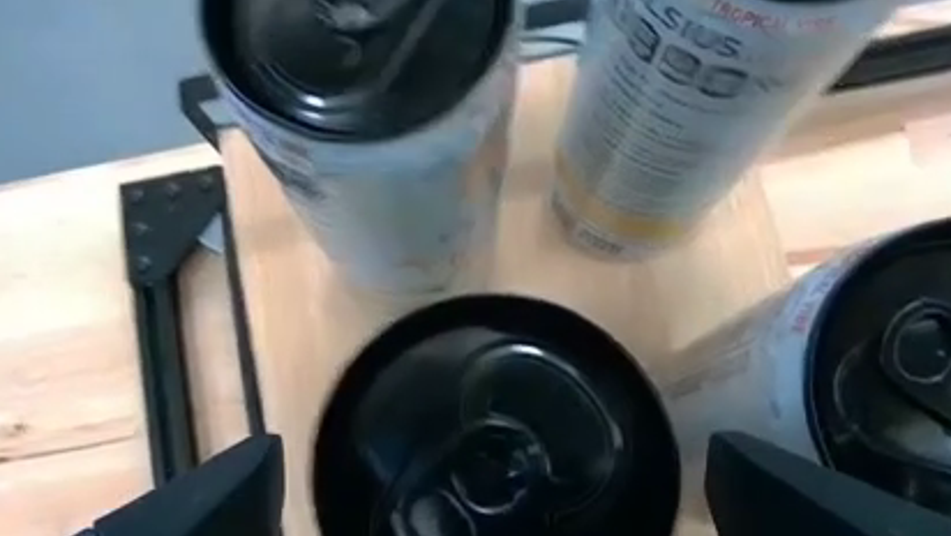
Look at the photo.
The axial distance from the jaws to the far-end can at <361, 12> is 3.9 centimeters.
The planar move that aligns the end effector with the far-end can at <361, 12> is 2.2 centimeters to the left and 6.4 centimeters up.
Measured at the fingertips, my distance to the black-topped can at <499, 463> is 0.1 centimeters.
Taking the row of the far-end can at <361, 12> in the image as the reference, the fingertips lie below it.
